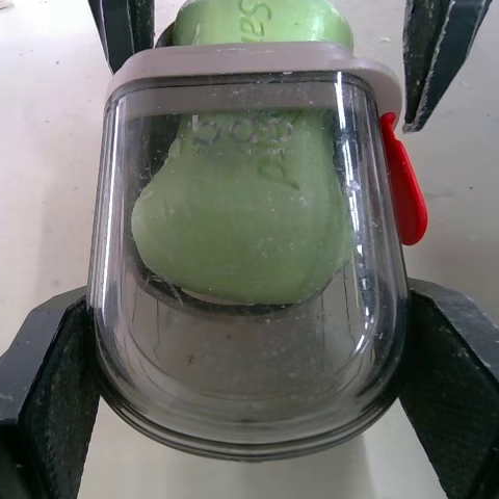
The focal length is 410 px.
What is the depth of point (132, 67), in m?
0.090
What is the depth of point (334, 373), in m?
0.072
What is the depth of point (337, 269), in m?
0.074
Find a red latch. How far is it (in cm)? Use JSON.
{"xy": [409, 198], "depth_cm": 9.2}
